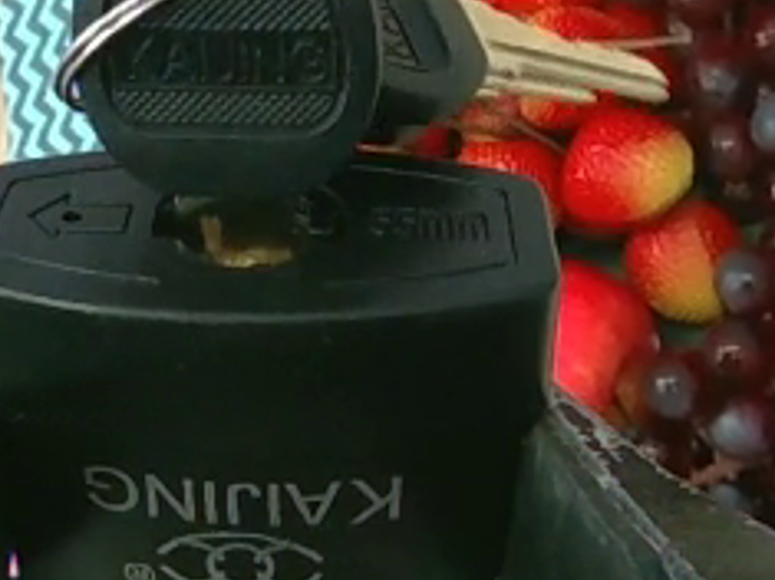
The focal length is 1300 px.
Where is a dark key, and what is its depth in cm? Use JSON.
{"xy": [239, 87], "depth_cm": 11.3}
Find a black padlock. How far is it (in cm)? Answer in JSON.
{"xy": [255, 410], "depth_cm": 11.7}
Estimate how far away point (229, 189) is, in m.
0.117
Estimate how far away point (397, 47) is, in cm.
11.9
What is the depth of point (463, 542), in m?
0.129
